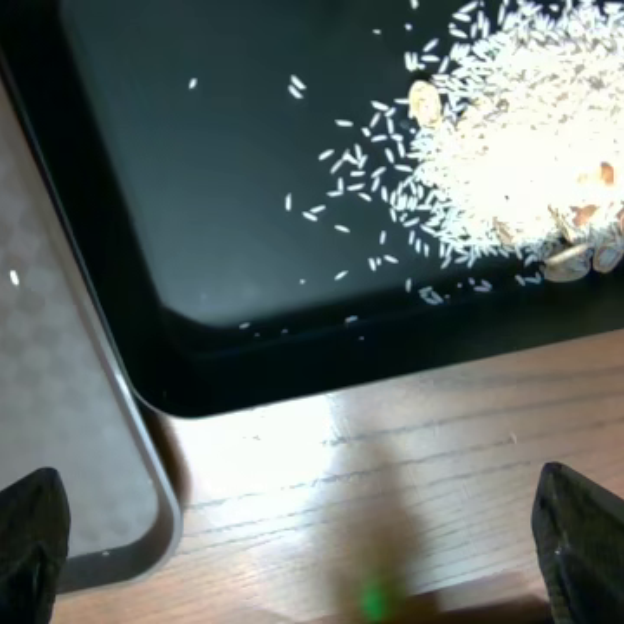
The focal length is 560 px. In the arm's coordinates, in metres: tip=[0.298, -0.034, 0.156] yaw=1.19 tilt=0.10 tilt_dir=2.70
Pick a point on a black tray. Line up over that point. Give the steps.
Black tray: at (174, 162)
Going straight down, the gripper lands at: (289, 266)
Offset right in the picture ~ -0.050 m
Offset up in the picture ~ 0.046 m
Picture right, in the arm's axes = (cos(yaw), sin(yaw)) = (cos(1.19), sin(1.19)) = (0.372, 0.928)
Picture up, in the arm's axes = (-sin(yaw), cos(yaw)) = (-0.928, 0.372)
Move = offset right * picture right + offset up * picture up = -0.050 * (0.372, 0.928) + 0.046 * (-0.928, 0.372) = (-0.061, -0.029) m
Goal = tip + move = (0.298, -0.034) + (-0.061, -0.029) = (0.237, -0.063) m
Distance to move = sqrt((-0.061)**2 + (-0.029)**2) = 0.068 m
Lined up to begin with (within 0.02 m)? 0.068 >= 0.02, so no
